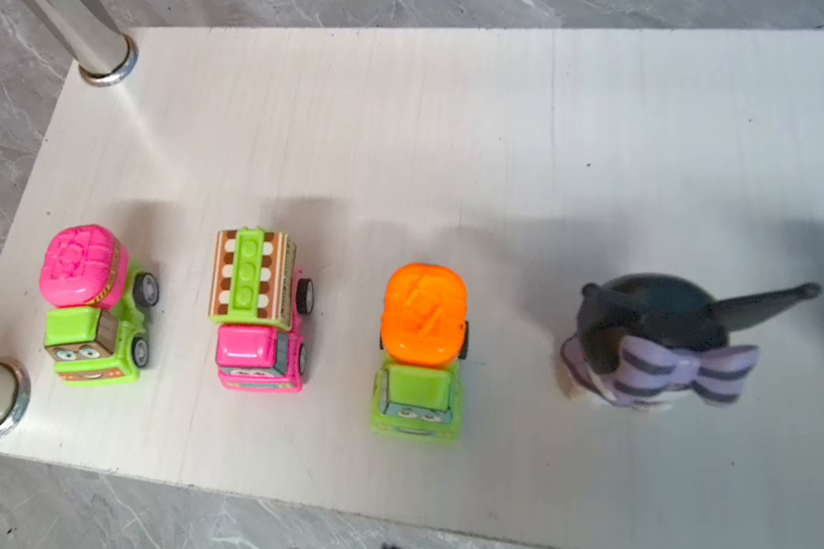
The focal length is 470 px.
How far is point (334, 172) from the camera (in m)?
0.202
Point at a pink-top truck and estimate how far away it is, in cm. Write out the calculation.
Location: (91, 310)
Edge pixels: (54, 309), (157, 298)
Span in the image = sqrt((157 - 54)**2 + (309 - 298)**2) = 104 px
True span ~ 3.6 cm
Distance = focal length * true span / span in the image = 470 * 3.6 / 104 = 16.3 cm
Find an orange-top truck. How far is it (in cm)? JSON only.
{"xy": [420, 349], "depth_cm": 14.2}
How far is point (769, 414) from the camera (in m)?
0.153
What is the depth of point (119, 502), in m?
0.237
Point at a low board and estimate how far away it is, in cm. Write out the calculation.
Location: (487, 148)
Edge pixels: (500, 538), (502, 30)
Span in the image = sqrt((502 - 500)**2 + (538 - 30)**2) = 508 px
True span ~ 19.4 cm
Distance = focal length * true span / span in the image = 470 * 19.4 / 508 = 17.9 cm
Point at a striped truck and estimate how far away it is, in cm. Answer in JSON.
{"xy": [260, 313], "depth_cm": 14.9}
